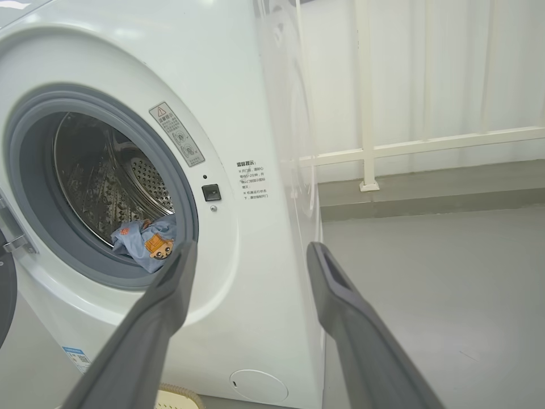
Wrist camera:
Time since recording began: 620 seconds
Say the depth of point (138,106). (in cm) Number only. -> 30.0
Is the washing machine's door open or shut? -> The washing machine's door is open.
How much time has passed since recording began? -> 620 seconds
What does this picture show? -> A gripper's two grey fingers are in front of a white front-loading washing machine with a blue cloth item in its drum, beside a white railing and a grey floor.
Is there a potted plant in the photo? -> No, there isn't.
